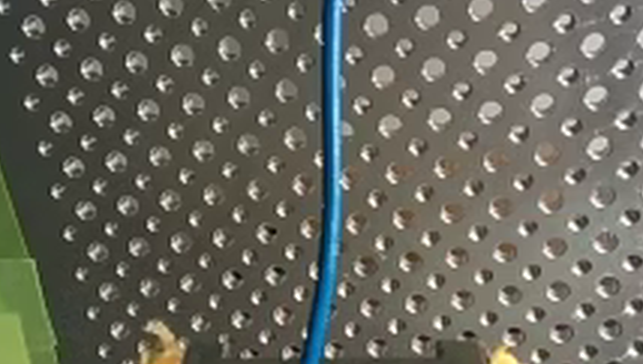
(1) Estimate the distance between the camera and the spot at (157, 49).
[A] 74.9 cm
[B] 37.4 cm
[C] 18.7 cm
[D] 149.8 cm
Solution: B
(2) depth from camera for the spot at (94, 242)
[A] 11.9 cm
[B] 40.6 cm
[C] 22.0 cm
Solution: B
(3) Need depth of the spot at (545, 320) from the camera.
[A] 38.6 cm
[B] 23.3 cm
[C] 64.0 cm
Solution: A
(4) I want to know how far the spot at (386, 127) is from the camera.
[A] 20.3 cm
[B] 68.5 cm
[C] 37.3 cm
Solution: C
(5) Quick one: the spot at (596, 106) or the spot at (295, 353), which is farther out from the camera?
[A] the spot at (295, 353)
[B] the spot at (596, 106)
Solution: A
(6) Depth estimate for the spot at (347, 182), please.
[A] 38.0 cm
[B] 131.6 cm
[C] 70.7 cm
Solution: A
(7) Between the spot at (386, 127) and the spot at (295, 353), what's the distance?
[A] 17.1 cm
[B] 11.5 cm
Solution: B
